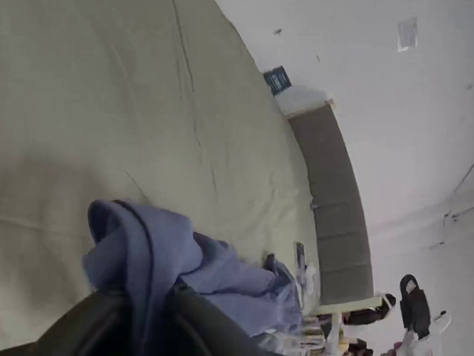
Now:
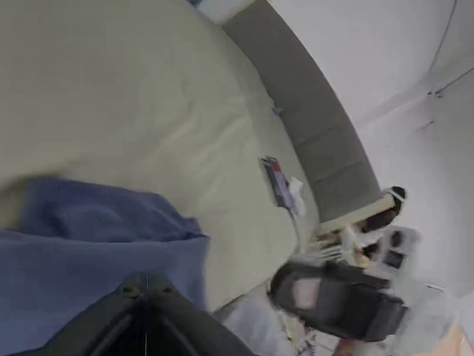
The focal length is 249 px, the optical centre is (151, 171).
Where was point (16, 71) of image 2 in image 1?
[217, 156]
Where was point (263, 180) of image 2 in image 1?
[293, 259]
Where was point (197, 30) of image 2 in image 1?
[277, 126]
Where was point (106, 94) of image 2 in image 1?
[243, 181]
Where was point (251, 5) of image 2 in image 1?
[318, 108]
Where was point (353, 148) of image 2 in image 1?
[362, 252]
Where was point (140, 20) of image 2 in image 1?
[254, 119]
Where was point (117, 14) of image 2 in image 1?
[246, 114]
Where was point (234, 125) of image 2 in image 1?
[286, 213]
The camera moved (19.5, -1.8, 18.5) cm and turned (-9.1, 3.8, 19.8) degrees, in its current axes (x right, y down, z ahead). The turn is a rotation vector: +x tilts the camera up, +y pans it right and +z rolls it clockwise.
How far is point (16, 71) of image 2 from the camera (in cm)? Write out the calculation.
Same point in image 1: (217, 156)
Lens distortion: too large to triangulate
Depth by eye: about 21.6 cm
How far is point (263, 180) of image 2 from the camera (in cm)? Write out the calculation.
Same point in image 1: (293, 259)
Lens distortion: too large to triangulate
Depth by eye: about 60.2 cm
